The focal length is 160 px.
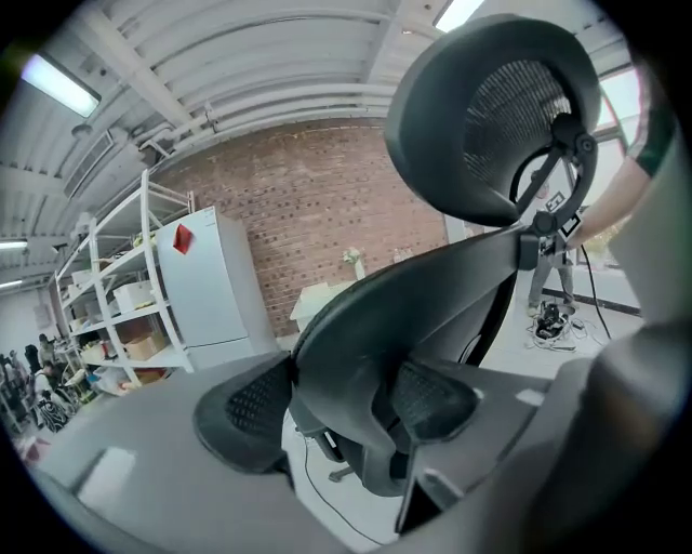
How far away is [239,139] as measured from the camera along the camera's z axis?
125.1 cm

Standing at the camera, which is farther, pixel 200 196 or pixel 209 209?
pixel 200 196

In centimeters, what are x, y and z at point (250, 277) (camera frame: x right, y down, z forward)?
(-78.2, 2.2, 126.3)

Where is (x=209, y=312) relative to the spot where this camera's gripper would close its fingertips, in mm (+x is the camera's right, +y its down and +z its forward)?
(-879, 189, 760)

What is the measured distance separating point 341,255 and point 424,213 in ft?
3.545

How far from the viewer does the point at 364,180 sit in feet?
5.023

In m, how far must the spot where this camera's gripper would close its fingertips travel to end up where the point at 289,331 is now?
1.671

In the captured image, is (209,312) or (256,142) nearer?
(209,312)

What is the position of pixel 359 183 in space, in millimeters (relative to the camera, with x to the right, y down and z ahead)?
(164, -933, 1527)

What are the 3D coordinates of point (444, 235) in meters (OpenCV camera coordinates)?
(1.229, -0.480, 1.760)

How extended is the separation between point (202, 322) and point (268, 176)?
139.3 centimetres

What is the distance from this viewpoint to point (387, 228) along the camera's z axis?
5.362 ft

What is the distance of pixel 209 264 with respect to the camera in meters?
0.840

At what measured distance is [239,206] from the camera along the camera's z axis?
53.49 inches

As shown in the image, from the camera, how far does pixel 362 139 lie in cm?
146.8

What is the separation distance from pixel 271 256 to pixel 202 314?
78.9 cm

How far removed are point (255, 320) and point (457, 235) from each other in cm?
215.1

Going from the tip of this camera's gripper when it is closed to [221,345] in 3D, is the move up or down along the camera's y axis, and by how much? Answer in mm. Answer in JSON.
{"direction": "down", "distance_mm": 433}

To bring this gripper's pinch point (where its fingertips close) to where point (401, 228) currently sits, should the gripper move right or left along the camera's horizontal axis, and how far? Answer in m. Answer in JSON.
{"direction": "right", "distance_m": 0.618}

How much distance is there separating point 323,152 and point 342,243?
3.220ft

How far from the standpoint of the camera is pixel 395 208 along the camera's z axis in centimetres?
162.1

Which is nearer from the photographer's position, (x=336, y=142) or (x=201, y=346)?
(x=201, y=346)

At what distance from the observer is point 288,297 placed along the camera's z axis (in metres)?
1.547

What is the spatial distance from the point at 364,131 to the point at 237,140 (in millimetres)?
1392

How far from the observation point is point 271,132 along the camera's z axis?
1305mm
